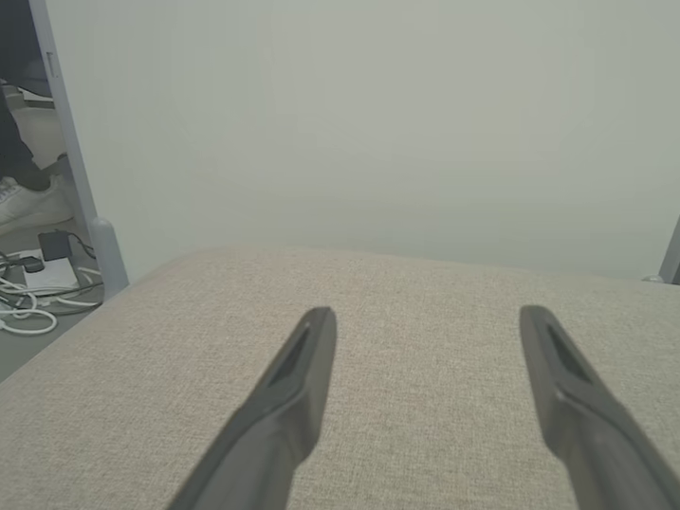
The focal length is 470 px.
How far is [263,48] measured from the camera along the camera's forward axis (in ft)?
2.348

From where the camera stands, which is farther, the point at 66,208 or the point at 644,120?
the point at 66,208

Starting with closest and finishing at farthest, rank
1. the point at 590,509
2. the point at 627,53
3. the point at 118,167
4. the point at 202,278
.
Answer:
the point at 590,509 < the point at 202,278 < the point at 627,53 < the point at 118,167

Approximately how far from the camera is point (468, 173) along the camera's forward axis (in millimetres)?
706

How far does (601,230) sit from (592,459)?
0.733 metres

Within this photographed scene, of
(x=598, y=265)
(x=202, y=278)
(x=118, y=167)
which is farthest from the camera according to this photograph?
(x=118, y=167)

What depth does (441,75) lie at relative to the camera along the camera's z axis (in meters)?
0.662

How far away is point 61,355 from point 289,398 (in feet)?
1.134

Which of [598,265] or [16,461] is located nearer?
[16,461]

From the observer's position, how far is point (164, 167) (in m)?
0.841

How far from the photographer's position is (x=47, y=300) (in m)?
1.181

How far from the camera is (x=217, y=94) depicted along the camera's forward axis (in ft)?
2.504

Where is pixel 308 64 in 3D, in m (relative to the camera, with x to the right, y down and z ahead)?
(-0.042, -0.274, 0.708)

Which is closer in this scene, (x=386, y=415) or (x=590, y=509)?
(x=590, y=509)

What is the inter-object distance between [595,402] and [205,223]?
84.8cm

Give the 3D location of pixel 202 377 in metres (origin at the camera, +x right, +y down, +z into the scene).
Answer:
(-0.087, 0.079, 0.316)

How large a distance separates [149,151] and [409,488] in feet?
2.480

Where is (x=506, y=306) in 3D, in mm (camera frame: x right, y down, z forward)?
(140, 43, 372)

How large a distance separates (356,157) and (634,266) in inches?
19.29

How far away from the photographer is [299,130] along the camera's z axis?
753mm

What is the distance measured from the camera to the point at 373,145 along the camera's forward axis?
0.731 m

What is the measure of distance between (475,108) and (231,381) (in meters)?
0.535

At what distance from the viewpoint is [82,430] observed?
0.935ft
